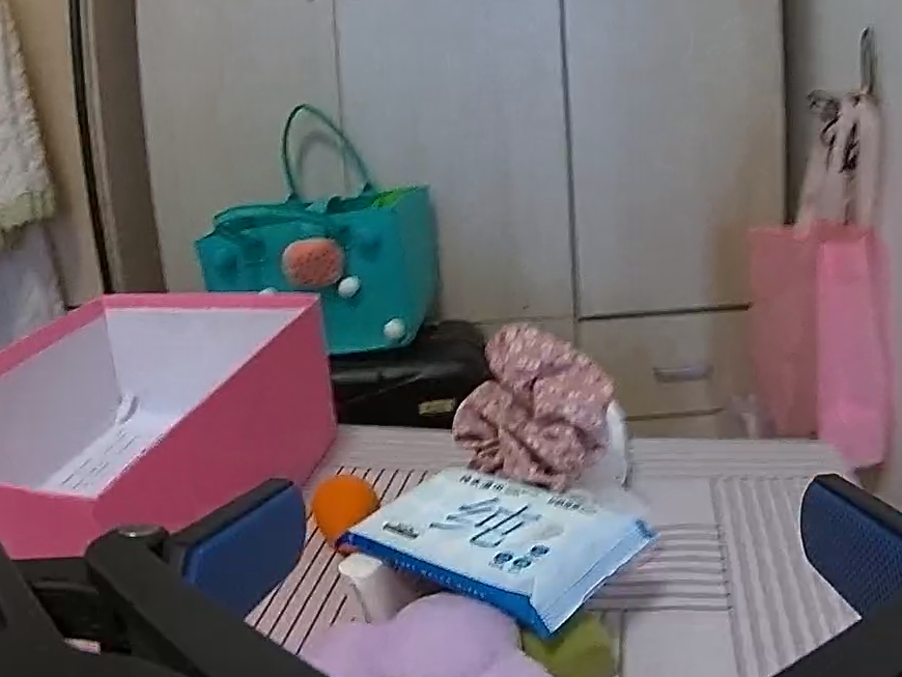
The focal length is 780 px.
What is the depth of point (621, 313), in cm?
127.1
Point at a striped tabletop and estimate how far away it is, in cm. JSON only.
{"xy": [754, 574], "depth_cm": 39.2}
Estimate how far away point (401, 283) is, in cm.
104.2
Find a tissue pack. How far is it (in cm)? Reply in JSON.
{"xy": [500, 543], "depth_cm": 33.1}
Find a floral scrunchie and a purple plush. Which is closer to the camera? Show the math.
Floral scrunchie: at (536, 408), depth ≈ 39.7 cm
Purple plush: at (438, 657), depth ≈ 28.9 cm
Compare the depths: 28.9 < 39.7
Answer: purple plush
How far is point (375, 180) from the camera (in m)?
1.186
